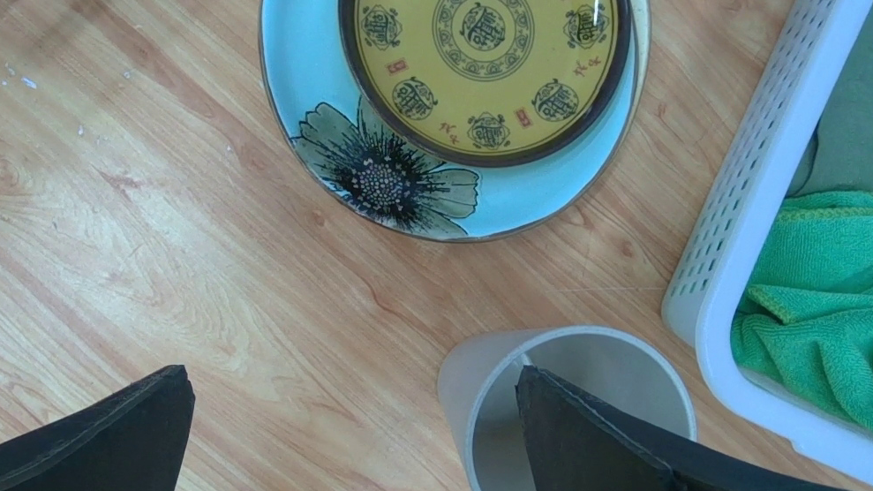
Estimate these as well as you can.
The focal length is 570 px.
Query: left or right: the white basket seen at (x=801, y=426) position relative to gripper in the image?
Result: right
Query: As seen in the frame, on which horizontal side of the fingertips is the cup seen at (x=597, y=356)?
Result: right
